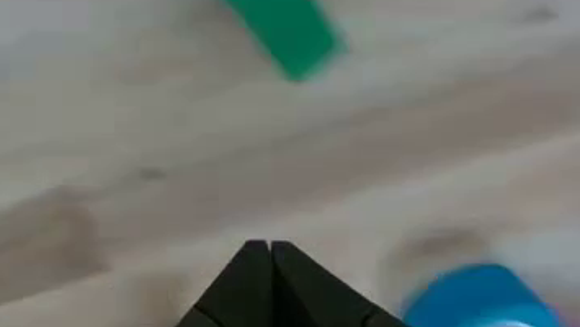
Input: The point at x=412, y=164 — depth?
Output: That's 0.196 m.
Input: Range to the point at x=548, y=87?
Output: It's 0.196 m away.
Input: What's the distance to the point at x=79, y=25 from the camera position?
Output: Approximately 0.137 m.
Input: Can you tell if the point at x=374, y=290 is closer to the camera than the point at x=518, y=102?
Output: no
